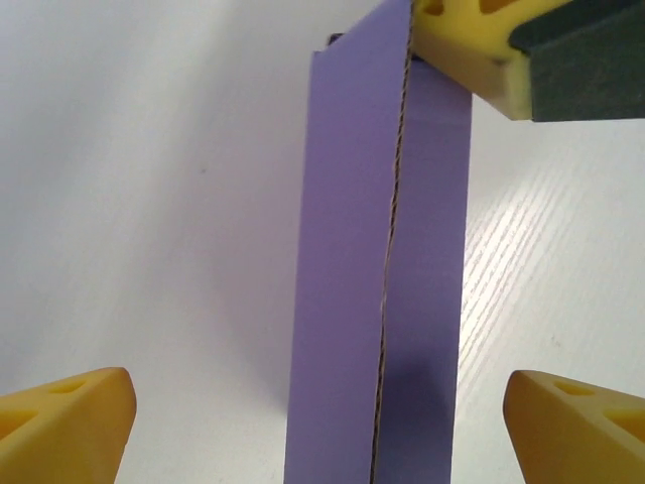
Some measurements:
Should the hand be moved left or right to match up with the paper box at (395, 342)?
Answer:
right
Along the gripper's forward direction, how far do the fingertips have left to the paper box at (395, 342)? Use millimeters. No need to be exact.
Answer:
12 mm
